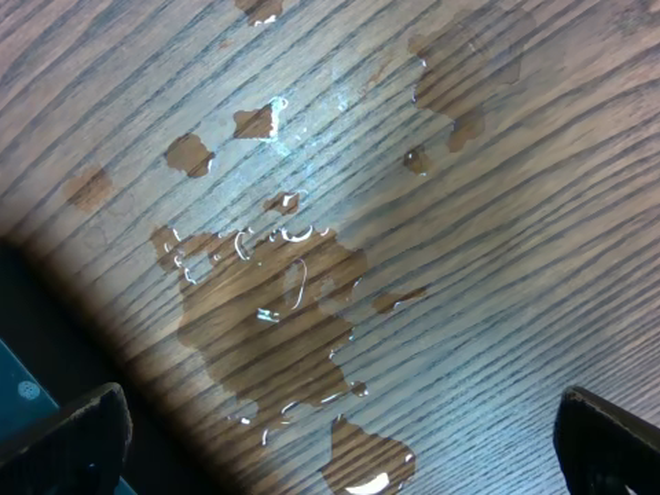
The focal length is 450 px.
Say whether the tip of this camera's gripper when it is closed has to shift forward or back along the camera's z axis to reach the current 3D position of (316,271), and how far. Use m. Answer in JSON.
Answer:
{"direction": "forward", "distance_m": 0.082}

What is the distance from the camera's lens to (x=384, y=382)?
0.599ft

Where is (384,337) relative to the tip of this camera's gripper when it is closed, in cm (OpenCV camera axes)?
(2.0, 0.2, 8.5)

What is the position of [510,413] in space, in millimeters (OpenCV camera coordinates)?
(75, 69, 182)

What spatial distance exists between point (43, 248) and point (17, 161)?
0.035 meters

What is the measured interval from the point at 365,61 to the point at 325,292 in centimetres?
8.8

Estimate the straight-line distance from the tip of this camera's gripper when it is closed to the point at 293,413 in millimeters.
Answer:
100

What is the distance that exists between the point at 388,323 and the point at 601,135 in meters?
0.107

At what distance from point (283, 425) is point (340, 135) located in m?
0.121

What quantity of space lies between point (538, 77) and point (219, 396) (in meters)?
0.177

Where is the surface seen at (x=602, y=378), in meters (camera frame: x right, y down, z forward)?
(0.111, 0.054, 0.178)

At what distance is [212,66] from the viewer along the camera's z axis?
16.6 centimetres

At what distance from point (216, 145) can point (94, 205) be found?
0.181 feet

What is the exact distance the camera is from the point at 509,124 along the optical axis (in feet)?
0.536

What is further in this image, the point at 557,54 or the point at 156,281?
the point at 156,281

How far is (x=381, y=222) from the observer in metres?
0.172

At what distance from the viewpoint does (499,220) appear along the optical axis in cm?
16.9

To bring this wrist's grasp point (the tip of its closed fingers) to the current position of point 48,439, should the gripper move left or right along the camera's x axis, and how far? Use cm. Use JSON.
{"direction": "left", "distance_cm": 4.6}

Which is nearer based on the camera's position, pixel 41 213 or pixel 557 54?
pixel 557 54

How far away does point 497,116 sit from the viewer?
0.535 feet

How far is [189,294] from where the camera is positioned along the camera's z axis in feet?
0.593

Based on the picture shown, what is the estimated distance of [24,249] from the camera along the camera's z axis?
0.595 ft

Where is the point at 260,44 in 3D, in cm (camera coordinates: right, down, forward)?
(-2.5, -7.4, 16.3)

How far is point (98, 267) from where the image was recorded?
18.1 centimetres
